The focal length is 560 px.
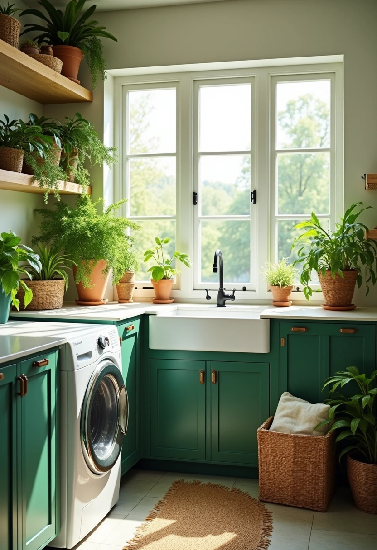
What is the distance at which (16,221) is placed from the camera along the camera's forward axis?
3391 mm

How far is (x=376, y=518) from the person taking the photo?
8.80ft

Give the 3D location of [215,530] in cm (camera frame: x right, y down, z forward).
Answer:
(12, 117, 255)

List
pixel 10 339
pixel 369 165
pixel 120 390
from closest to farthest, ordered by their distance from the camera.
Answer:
pixel 10 339 < pixel 120 390 < pixel 369 165

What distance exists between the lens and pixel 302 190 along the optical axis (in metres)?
3.66

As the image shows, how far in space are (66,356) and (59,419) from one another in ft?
0.88

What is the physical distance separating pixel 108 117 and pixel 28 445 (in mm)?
2425

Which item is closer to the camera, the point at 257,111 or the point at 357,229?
the point at 357,229

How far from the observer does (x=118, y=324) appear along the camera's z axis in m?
2.90

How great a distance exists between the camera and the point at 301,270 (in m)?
3.68

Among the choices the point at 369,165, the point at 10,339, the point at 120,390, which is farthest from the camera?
the point at 369,165

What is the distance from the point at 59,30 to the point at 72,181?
95 centimetres

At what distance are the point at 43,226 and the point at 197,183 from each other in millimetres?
1084

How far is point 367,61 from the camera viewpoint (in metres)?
3.36

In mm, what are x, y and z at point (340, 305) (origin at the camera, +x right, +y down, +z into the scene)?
(876, 179, 3219)

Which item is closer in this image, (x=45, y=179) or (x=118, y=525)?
(x=118, y=525)

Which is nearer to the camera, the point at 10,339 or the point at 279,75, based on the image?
the point at 10,339

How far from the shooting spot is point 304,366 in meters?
3.03

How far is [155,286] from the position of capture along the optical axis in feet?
12.0

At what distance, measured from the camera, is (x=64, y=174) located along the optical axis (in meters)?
3.22

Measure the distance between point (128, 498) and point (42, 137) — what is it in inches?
76.4

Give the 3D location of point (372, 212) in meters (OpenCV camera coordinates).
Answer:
(1.11, -0.37, 3.35)

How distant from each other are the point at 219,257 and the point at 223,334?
0.62 metres
